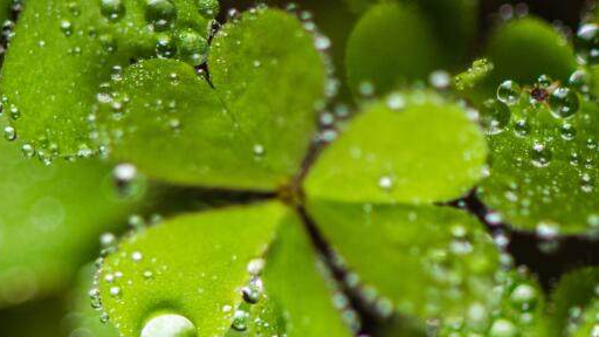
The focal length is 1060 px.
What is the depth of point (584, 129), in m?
0.052
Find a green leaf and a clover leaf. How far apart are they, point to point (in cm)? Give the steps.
Green leaf: at (222, 110), depth ≈ 5.3 cm
Clover leaf: at (272, 234), depth ≈ 5.5 cm
Offset across the image ≈ 0.7 cm
Depth offset = 5.5 - 5.3 = 0.2 cm
Total distance = √(offset across the image² + depth offset²) = √(0.7² + 0.2²) = 0.7 cm
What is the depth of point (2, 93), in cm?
5.3
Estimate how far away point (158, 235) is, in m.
0.053
